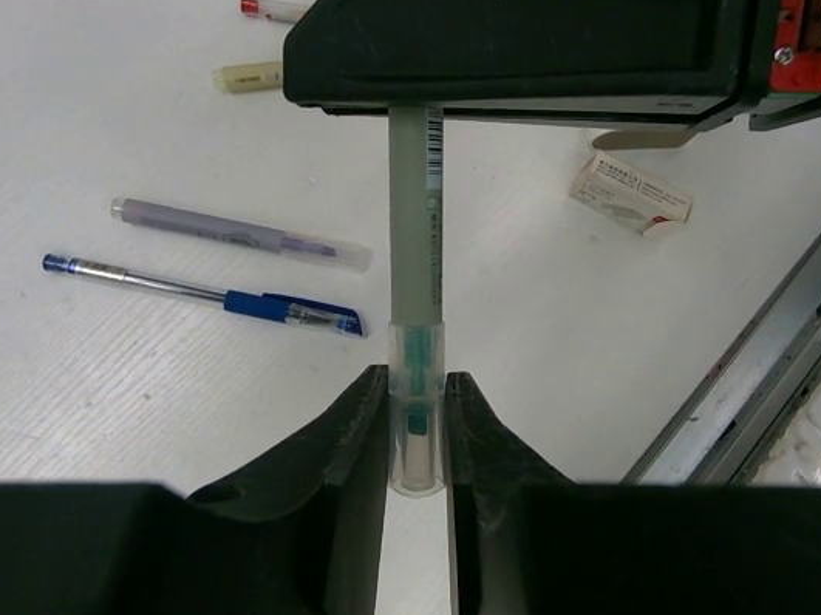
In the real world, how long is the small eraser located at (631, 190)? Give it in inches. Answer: Based on the photo, the length of the small eraser located at (631, 190) is estimated at 2.2 inches.
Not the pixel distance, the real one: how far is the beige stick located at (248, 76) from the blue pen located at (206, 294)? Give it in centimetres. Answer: The distance separating the beige stick located at (248, 76) and the blue pen located at (206, 294) is roughly 11.0 centimetres.
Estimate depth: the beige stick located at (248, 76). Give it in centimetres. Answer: The beige stick located at (248, 76) is at a depth of 29.7 centimetres.
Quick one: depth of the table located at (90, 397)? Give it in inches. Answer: The estimated depth of the table located at (90, 397) from the camera is 10.6 inches.
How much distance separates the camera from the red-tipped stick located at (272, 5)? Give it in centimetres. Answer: The red-tipped stick located at (272, 5) has a depth from the camera of 31.0 centimetres.
